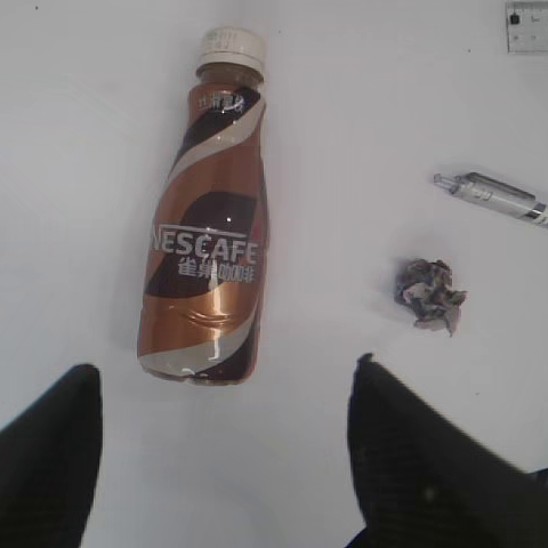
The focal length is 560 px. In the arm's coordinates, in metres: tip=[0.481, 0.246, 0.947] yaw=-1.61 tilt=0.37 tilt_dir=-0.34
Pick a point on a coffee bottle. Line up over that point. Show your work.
Coffee bottle: pixel (206, 271)
Where the gripper would land: (188, 322)
Gap right in the picture ≈ 0.007 m
Gap up in the picture ≈ 0.022 m
Picture right, in the arm's axes = (cos(yaw), sin(yaw)) = (cos(-1.61), sin(-1.61)) = (-0.039, -0.999)
Picture up, in the arm's axes = (-sin(yaw), cos(yaw)) = (0.999, -0.039)
Move = gap right × picture right + gap up × picture up = 0.007 × (-0.039, -0.999) + 0.022 × (0.999, -0.039) = (0.022, -0.008) m
Target = tip + move = (0.481, 0.246) + (0.022, -0.008) = (0.503, 0.238) m
Distance to move = √(0.022² + (-0.008)²) = 0.023 m
Lined up before the move (within 0.02 m)? 0.023 ≥ 0.02, so no
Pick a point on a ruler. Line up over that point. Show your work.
Ruler: pixel (540, 27)
Where the gripper would land: (188, 322)
Gap right in the picture ≈ 0.201 m
Gap up in the picture ≈ 0.159 m
Picture right, in the arm's axes = (cos(yaw), sin(yaw)) = (cos(-1.61), sin(-1.61)) = (-0.039, -0.999)
Picture up, in the arm's axes = (-sin(yaw), cos(yaw)) = (0.999, -0.039)
Move = gap right × picture right + gap up × picture up = 0.201 × (-0.039, -0.999) + 0.159 × (0.999, -0.039) = (0.151, -0.207) m
Target = tip + move = (0.481, 0.246) + (0.151, -0.207) = (0.632, 0.039) m
Distance to move = √(0.151² + (-0.207)²) = 0.256 m
Lined up before the move (within 0.02 m)? 0.256 ≥ 0.02, so no
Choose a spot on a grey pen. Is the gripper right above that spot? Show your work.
Grey pen: pixel (477, 188)
Where the gripper would land: (188, 322)
Gap right in the picture ≈ 0.161 m
Gap up in the picture ≈ 0.066 m
Picture right, in the arm's axes = (cos(yaw), sin(yaw)) = (cos(-1.61), sin(-1.61)) = (-0.039, -0.999)
Picture up, in the arm's axes = (-sin(yaw), cos(yaw)) = (0.999, -0.039)
Move = gap right × picture right + gap up × picture up = 0.161 × (-0.039, -0.999) + 0.066 × (0.999, -0.039) = (0.060, -0.163) m
Target = tip + move = (0.481, 0.246) + (0.060, -0.163) = (0.541, 0.083) m
Distance to move = √(0.060² + (-0.163)²) = 0.174 m
Lined up (within 0.02 m)? 0.174 ≥ 0.02, so no
